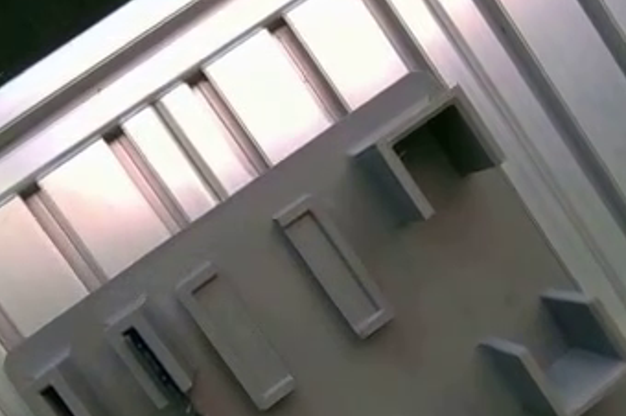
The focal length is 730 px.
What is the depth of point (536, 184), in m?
0.309
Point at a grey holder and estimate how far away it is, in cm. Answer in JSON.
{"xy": [560, 391], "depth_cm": 28.3}
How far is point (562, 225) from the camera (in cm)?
31.1
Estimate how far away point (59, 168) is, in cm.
28.8
